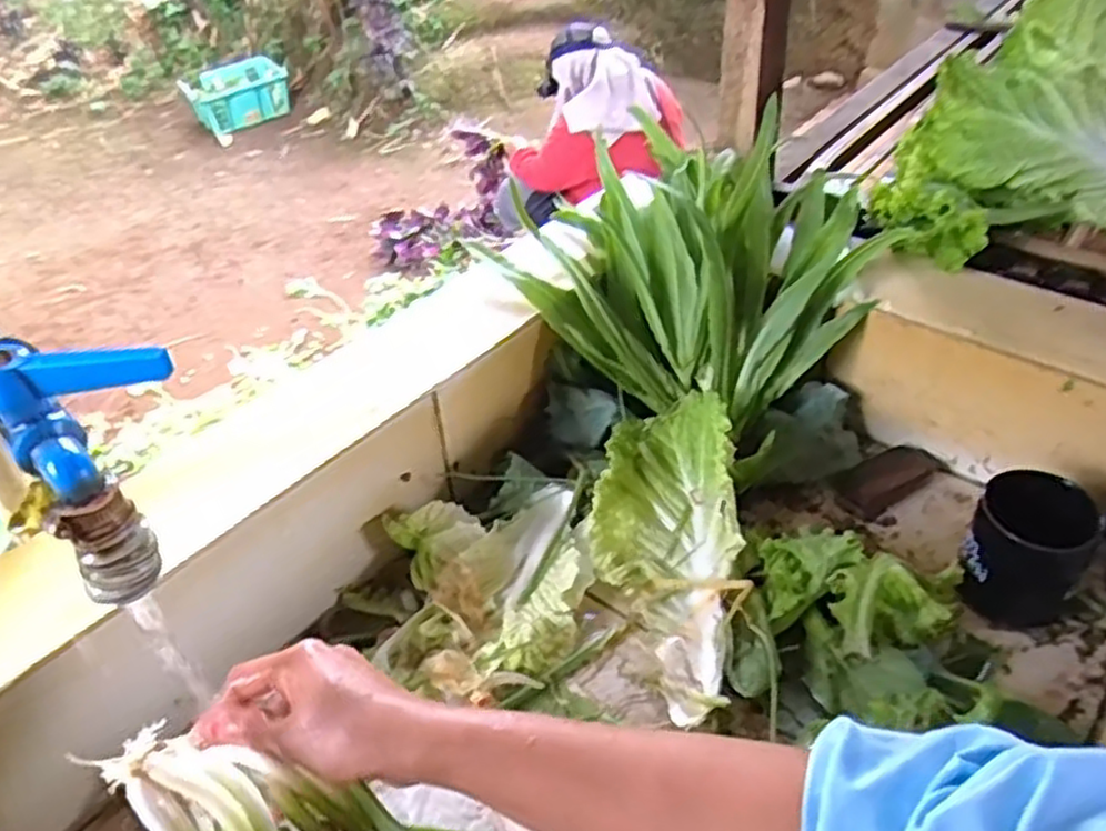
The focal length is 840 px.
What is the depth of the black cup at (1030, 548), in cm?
65.9
